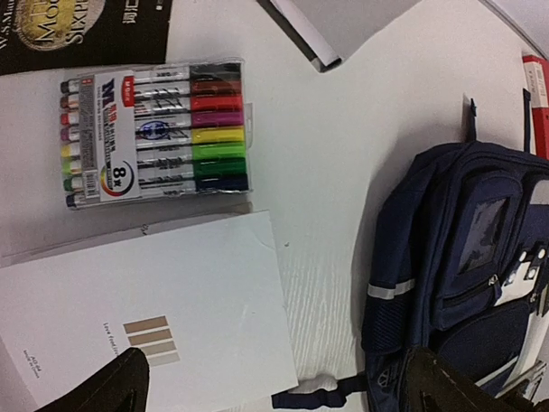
If the small black booklet at 45,33 were pushed to the right in the image, would it end up nearer the photo's centre? Format: JSON
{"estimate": "yes"}
In a selfie-style mirrored version of this photo, is the small black booklet at 45,33 on the right side? Format: JSON
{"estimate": "yes"}
From the camera's point of view, which way should the gripper move to reach the black strap at 321,397, left or right? Format: JSON
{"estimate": "right"}
Suppose the image is cut down the middle and the two halves trade places. Would the part of the bag at 466,232 then sit in the left-hand half? Format: JSON
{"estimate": "yes"}
